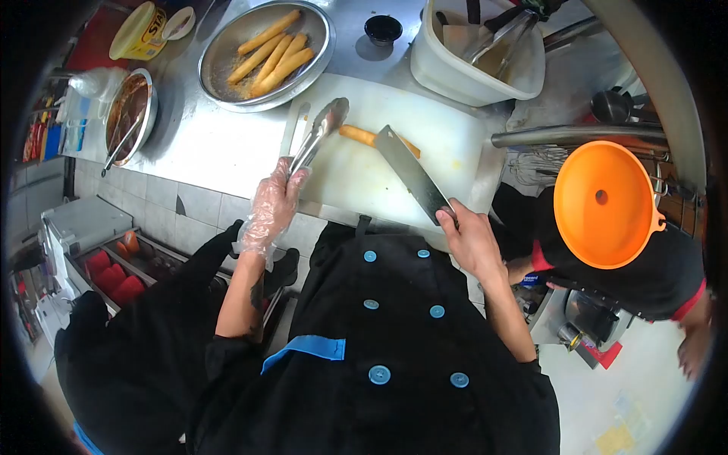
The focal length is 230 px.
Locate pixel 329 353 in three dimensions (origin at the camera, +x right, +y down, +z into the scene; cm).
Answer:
(-3.3, 10.8, 20.0)

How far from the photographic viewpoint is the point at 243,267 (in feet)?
1.107

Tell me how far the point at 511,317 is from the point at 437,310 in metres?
0.137

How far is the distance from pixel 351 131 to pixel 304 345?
13.65 inches

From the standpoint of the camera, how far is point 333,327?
9.24 inches

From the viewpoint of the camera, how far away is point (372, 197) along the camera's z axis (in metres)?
0.444

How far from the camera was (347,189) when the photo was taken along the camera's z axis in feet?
1.425

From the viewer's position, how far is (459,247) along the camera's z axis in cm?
31.4

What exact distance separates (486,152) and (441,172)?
0.121m

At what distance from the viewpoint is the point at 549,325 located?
0.984 m

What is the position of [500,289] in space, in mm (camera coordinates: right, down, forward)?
(198, 73, 292)

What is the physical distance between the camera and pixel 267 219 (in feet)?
1.105

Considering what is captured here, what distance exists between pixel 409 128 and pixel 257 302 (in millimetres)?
420

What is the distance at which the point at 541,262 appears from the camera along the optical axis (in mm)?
475

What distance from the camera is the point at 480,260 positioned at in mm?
297

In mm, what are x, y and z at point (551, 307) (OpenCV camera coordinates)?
(1063, 386, 968)

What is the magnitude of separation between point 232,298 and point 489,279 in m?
0.399
